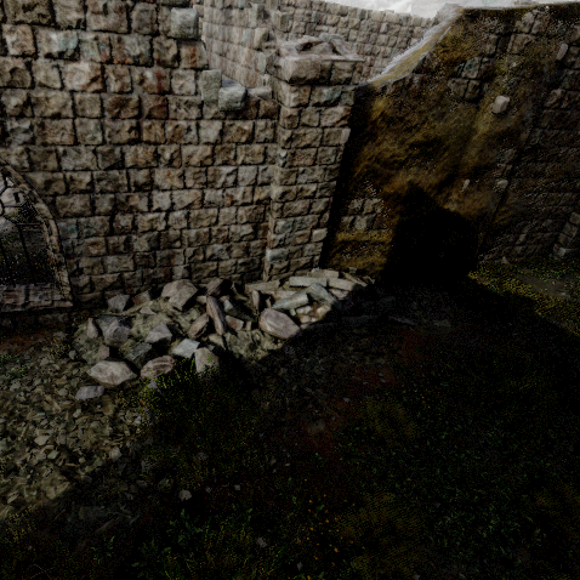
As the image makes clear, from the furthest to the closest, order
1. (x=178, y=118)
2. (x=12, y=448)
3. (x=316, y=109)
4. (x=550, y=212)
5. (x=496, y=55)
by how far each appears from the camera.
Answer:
(x=550, y=212), (x=496, y=55), (x=316, y=109), (x=178, y=118), (x=12, y=448)

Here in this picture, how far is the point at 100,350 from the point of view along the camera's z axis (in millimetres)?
6994

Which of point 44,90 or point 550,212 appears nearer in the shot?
point 44,90

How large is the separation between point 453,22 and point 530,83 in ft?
7.93

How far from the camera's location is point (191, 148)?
673 cm

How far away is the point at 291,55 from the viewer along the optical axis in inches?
256

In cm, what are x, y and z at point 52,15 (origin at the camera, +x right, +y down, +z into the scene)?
(-332, -383, 502)

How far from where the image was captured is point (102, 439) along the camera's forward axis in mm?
5621

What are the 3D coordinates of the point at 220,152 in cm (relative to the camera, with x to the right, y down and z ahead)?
(-131, -254, 695)

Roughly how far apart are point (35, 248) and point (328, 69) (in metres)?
9.01

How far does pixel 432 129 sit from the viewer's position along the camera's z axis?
330 inches

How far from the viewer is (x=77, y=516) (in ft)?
15.5

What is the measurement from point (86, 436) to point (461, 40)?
952 cm

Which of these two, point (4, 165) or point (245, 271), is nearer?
point (4, 165)

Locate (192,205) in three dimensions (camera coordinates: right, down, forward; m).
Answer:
(-1.92, -1.65, 7.34)

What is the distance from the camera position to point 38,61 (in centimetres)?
524

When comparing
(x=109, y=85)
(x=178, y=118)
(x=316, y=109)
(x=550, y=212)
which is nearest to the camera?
(x=109, y=85)

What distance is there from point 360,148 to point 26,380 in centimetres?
760

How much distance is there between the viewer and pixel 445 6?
7.31 m

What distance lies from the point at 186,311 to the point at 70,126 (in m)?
3.76

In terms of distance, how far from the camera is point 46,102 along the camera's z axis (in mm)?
5553

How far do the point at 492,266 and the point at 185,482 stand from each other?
1039 centimetres

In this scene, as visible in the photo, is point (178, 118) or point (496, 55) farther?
point (496, 55)
